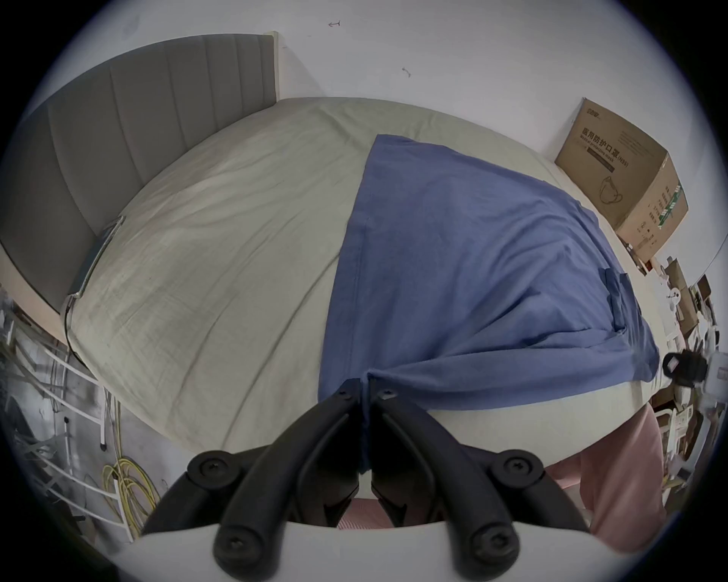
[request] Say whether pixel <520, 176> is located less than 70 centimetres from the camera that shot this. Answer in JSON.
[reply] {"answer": true}
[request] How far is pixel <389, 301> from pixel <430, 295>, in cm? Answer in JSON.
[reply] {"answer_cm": 3.6}
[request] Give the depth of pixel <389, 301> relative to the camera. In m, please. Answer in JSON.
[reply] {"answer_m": 0.165}
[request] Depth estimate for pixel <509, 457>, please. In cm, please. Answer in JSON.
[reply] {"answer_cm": 4.6}
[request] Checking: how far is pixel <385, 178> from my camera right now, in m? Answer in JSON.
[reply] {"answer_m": 0.268}
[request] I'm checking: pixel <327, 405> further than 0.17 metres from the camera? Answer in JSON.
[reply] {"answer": false}
